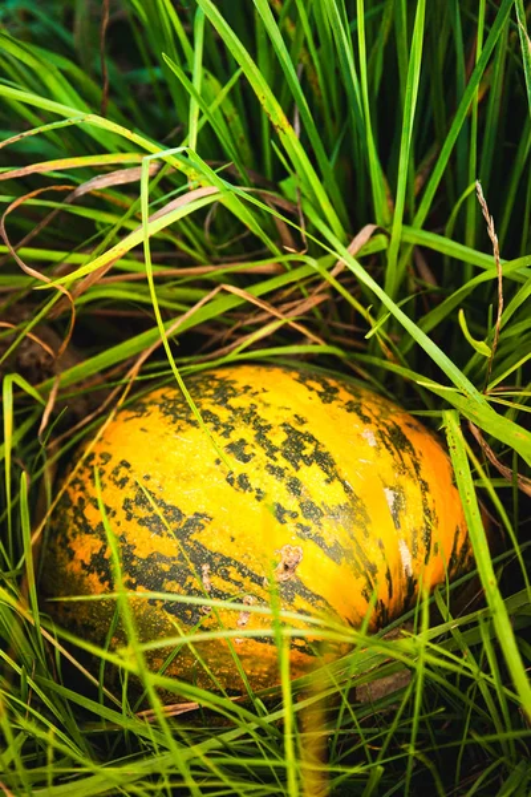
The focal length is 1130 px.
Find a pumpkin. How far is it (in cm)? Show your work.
Pixel: (255, 521)
Edge pixels: (48, 553), (454, 489)
Span in pixels = √((454 − 48)² + (553 − 489)²) = 411 px
Physical span ≈ 26.5 cm
Distance = focal length × physical span ÷ span in pixels = 1130 × 26.5 ÷ 411 = 72.9 cm
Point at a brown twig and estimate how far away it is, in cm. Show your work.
Pixel: (499, 275)
Edge pixels: (478, 182), (486, 387)
Span in pixels = √((486 − 478)² + (387 − 182)²) = 205 px
Physical span ≈ 12.0 cm
Distance = focal length × physical span ÷ span in pixels = 1130 × 12.0 ÷ 205 = 66.1 cm
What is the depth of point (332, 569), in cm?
70.5
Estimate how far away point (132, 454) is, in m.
0.750
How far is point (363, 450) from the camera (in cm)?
74.3
